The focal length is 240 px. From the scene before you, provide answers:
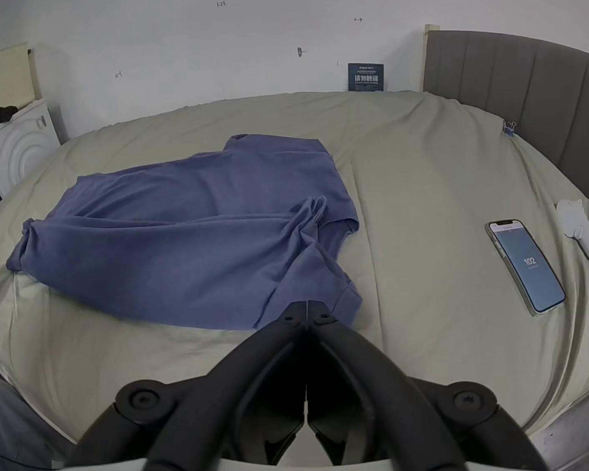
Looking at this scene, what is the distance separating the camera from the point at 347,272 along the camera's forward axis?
0.24 metres

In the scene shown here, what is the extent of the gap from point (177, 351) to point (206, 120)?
68.8 cm

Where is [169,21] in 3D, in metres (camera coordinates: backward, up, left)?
(-0.687, 0.973, 0.621)

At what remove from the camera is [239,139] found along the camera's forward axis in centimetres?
39.9

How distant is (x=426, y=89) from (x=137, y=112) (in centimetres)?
149.4

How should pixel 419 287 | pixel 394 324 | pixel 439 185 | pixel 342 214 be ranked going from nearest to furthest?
pixel 394 324, pixel 419 287, pixel 342 214, pixel 439 185

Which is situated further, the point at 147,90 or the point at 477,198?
the point at 147,90

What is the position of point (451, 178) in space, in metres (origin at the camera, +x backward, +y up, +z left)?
(-0.325, 0.088, -0.261)

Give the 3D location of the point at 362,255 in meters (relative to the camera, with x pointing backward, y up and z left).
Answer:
(-0.250, -0.022, -0.074)

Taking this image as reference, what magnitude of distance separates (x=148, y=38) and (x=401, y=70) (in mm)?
1283

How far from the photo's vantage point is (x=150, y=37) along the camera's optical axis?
72.8 centimetres

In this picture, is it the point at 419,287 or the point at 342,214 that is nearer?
the point at 419,287

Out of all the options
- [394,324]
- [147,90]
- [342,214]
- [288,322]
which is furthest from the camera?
[147,90]

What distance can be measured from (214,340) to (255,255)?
0.293ft

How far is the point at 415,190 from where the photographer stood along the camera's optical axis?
314 millimetres

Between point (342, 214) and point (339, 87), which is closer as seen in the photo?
point (342, 214)

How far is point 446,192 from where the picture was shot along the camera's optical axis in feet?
1.00

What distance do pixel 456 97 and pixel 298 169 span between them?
737 mm

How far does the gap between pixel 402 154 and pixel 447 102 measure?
474mm

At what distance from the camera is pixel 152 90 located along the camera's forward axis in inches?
36.40

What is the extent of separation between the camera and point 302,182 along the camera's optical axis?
32.3 centimetres

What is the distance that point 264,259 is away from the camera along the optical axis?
224mm

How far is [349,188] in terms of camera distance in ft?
1.09
